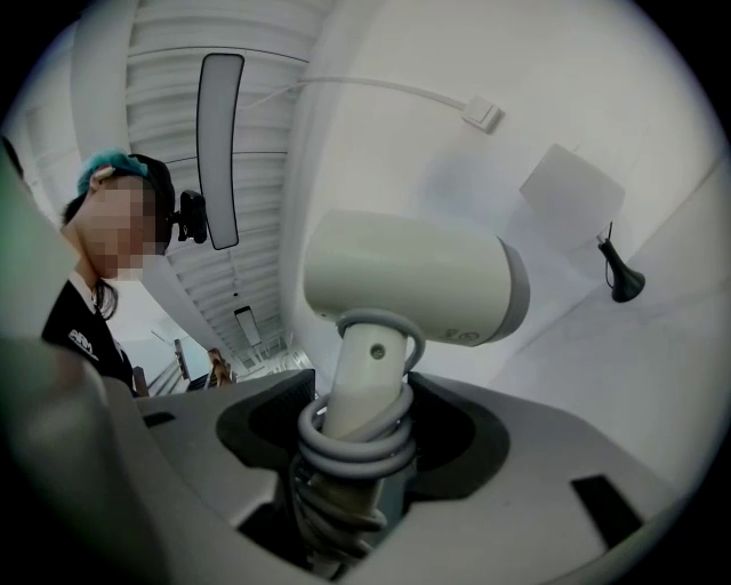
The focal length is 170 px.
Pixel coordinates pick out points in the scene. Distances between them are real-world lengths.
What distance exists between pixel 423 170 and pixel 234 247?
1876mm

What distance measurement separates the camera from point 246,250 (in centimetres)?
168.7

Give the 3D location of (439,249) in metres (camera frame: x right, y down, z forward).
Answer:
(0.034, -0.017, 0.075)

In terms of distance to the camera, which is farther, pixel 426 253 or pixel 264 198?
pixel 264 198

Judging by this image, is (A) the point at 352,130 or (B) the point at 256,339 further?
(B) the point at 256,339

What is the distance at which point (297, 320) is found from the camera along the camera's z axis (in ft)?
7.98

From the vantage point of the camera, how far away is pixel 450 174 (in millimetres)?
488

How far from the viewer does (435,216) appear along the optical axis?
0.58 meters

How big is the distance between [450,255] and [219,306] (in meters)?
2.82

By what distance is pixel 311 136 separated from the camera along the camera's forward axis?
90.6cm

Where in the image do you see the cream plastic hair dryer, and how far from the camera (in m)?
(410, 274), 0.073 m

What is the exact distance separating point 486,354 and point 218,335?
3.54 meters

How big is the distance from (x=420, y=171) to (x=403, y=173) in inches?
3.03

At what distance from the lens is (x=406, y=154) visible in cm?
56.7

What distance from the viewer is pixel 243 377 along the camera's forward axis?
4016 mm

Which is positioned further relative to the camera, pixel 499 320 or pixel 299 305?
pixel 299 305

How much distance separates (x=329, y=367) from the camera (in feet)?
6.85

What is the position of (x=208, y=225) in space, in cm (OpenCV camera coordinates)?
(-104.4, -41.4, 88.5)
